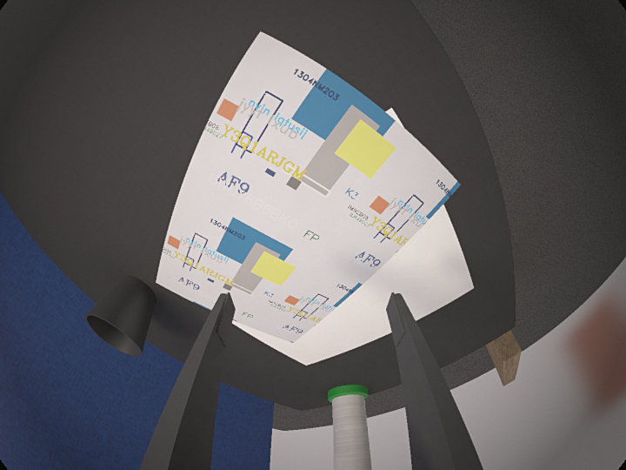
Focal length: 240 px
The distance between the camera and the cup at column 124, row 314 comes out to 20.7 centimetres.
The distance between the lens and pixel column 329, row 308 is 28.0 centimetres.
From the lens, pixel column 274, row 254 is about 23.3 centimetres away.
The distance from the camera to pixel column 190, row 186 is 19.1 centimetres.
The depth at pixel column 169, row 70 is 13.3 centimetres.
